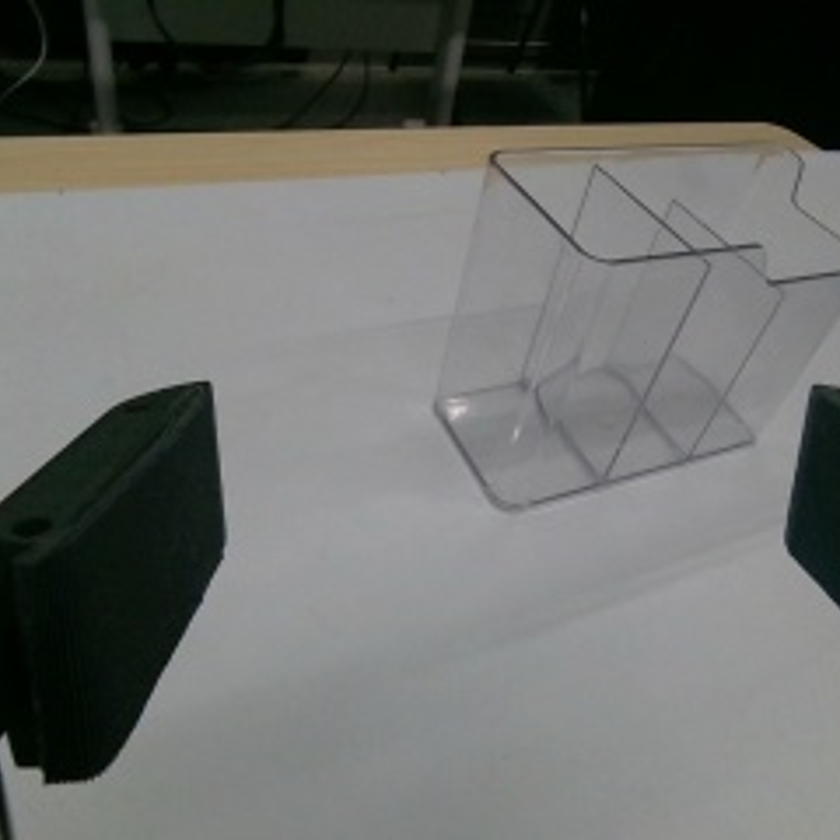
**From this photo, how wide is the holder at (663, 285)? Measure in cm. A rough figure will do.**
13 cm.

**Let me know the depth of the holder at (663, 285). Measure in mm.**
207 mm.

